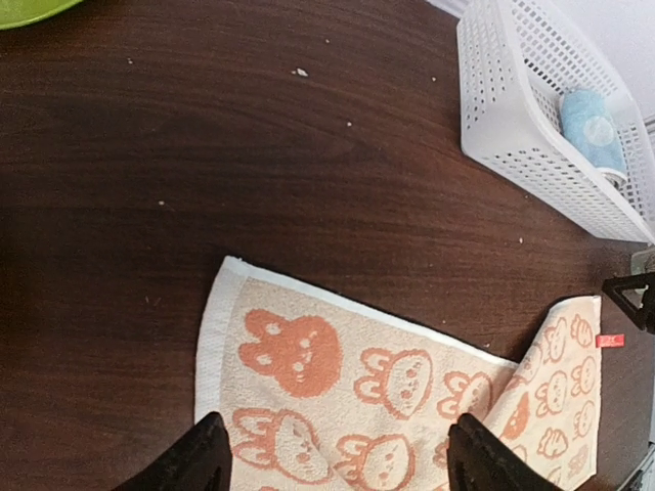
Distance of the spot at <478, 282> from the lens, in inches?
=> Along the camera's viewing axis, the spot at <478, 282> is 10.7 inches out.
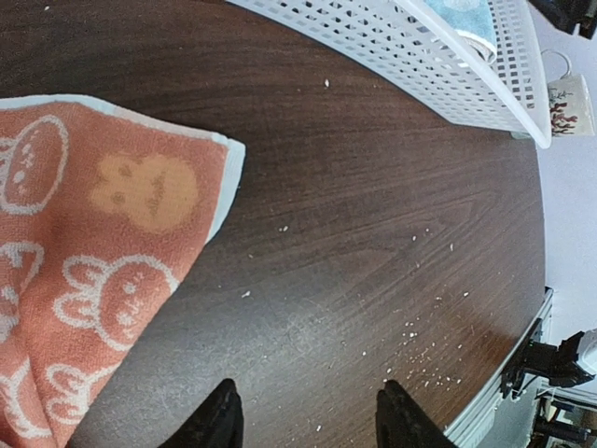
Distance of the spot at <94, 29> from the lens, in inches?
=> Along the camera's viewing axis, the spot at <94, 29> is 5.0 inches out.
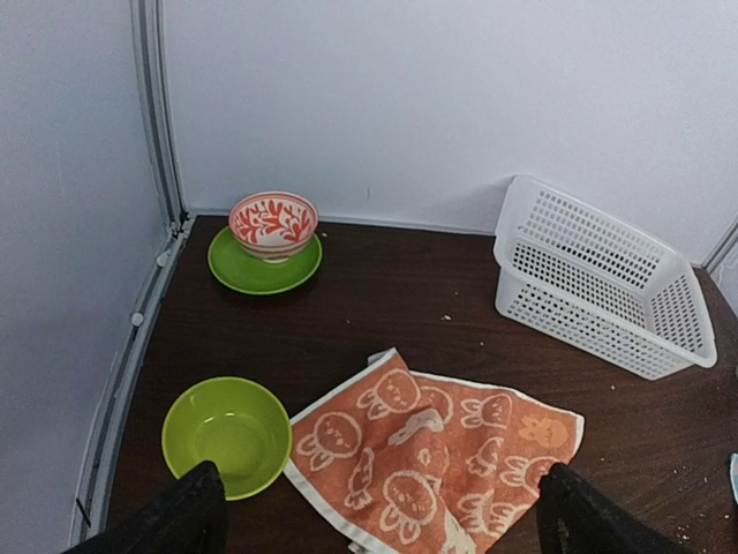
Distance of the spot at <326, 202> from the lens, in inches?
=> Along the camera's viewing axis, the spot at <326, 202> is 23.4 inches out.
